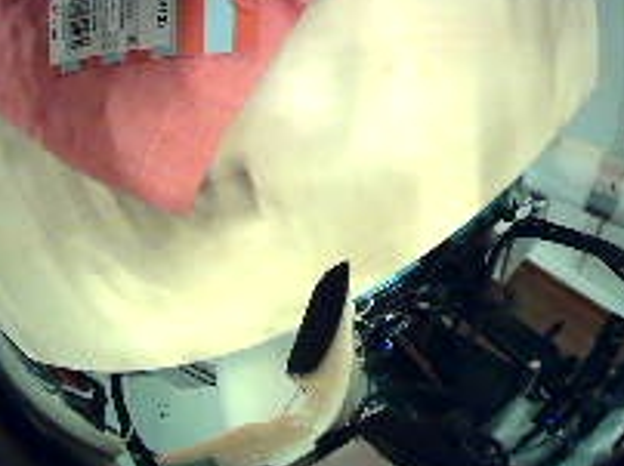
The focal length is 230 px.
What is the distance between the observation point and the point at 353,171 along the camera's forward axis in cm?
11.8

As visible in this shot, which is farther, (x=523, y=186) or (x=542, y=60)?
(x=523, y=186)

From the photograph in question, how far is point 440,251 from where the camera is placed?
293mm

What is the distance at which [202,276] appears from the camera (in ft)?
0.428

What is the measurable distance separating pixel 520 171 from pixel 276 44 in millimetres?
276

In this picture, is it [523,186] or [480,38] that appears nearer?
[480,38]

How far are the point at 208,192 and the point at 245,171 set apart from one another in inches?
0.77

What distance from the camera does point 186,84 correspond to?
0.063 m

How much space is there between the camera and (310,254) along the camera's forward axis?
14.4cm

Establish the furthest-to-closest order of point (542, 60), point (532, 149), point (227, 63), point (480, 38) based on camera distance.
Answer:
1. point (532, 149)
2. point (542, 60)
3. point (480, 38)
4. point (227, 63)

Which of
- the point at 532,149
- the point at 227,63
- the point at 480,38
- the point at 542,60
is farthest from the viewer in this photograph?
the point at 532,149

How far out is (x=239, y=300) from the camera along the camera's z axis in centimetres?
15.1

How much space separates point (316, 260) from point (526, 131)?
0.769ft

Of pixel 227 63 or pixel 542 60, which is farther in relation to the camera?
pixel 542 60

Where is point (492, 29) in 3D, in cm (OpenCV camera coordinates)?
(12.4, -12.4, 8.5)

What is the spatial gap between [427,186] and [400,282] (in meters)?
0.182

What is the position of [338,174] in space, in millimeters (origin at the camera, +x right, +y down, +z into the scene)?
(13, -29, 116)

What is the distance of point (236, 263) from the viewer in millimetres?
132

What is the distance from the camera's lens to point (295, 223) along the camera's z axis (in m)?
0.126

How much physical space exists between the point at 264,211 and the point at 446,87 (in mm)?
124

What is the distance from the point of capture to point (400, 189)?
137 mm

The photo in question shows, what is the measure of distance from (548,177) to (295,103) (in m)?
0.361

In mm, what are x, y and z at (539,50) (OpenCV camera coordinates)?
(218, -145, 107)
